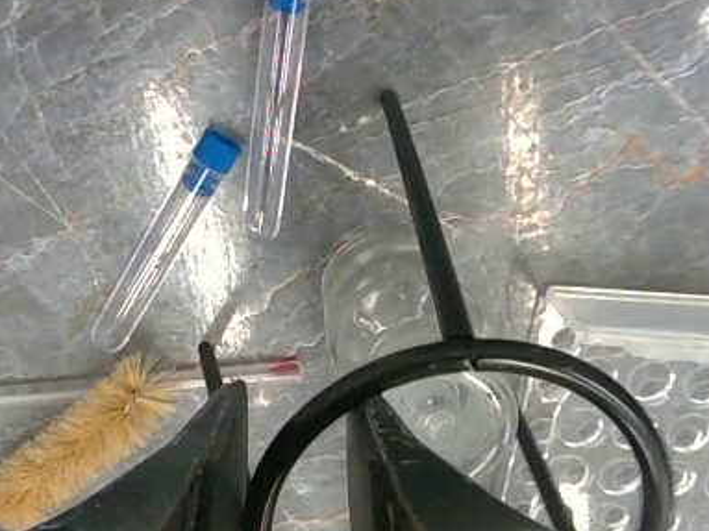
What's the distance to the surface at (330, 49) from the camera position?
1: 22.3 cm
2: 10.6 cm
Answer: 1
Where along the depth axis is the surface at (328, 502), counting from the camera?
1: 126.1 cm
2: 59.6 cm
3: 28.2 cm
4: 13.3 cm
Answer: 3
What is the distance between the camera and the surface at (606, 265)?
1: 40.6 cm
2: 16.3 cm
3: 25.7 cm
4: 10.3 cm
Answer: 3
